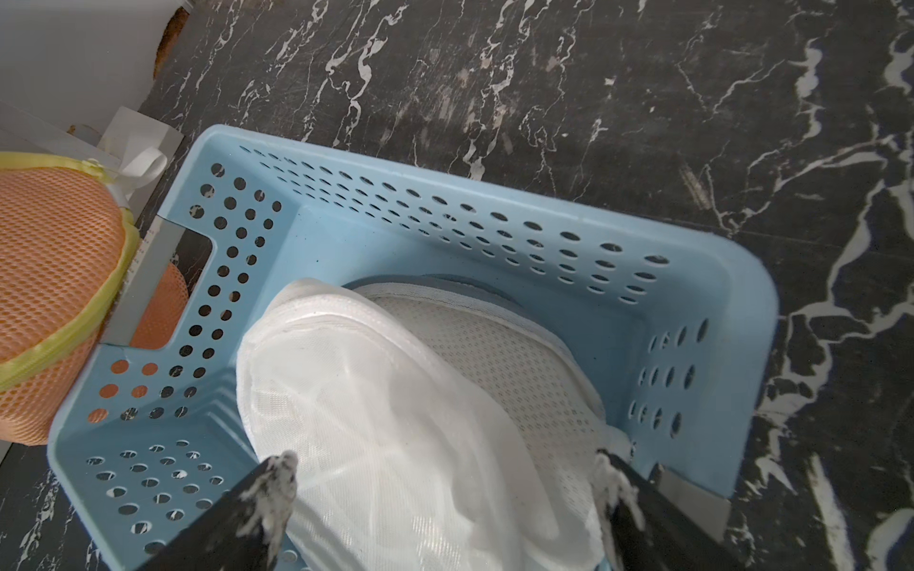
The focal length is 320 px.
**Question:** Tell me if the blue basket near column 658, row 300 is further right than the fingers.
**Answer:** Yes

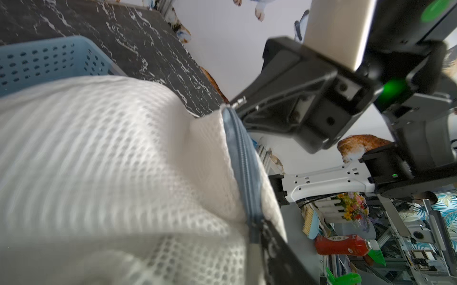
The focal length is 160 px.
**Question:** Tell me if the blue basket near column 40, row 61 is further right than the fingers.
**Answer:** No

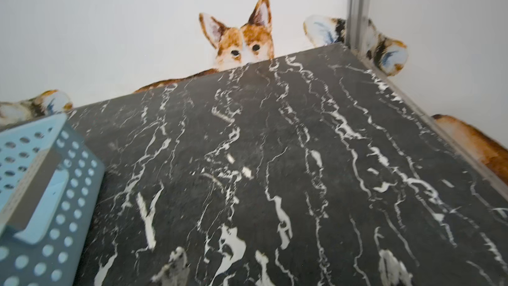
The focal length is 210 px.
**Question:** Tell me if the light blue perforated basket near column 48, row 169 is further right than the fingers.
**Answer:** No

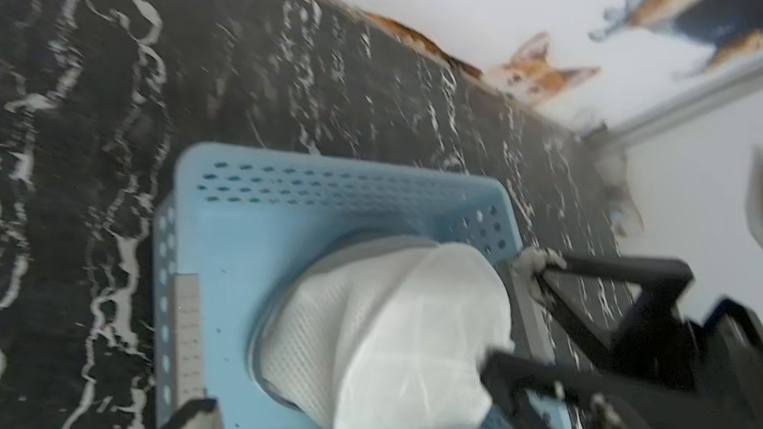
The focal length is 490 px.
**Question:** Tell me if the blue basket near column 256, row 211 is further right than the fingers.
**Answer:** No

